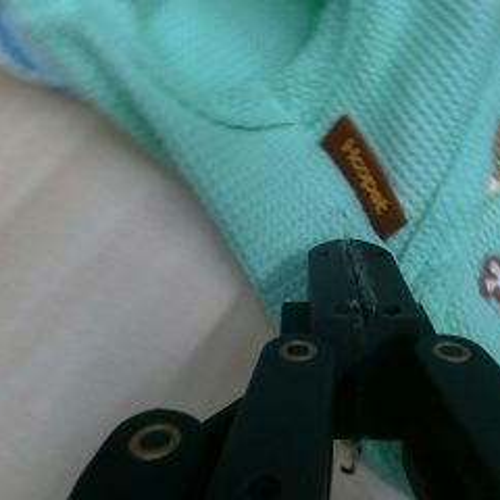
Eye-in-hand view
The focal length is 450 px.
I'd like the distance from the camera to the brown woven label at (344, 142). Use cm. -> Maybe 10.2 centimetres.
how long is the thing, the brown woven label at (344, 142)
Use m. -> I make the brown woven label at (344, 142) about 0.027 metres.
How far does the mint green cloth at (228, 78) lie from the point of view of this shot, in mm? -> It's about 107 millimetres away.
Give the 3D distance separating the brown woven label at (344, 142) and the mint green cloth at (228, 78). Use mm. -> About 32 millimetres.
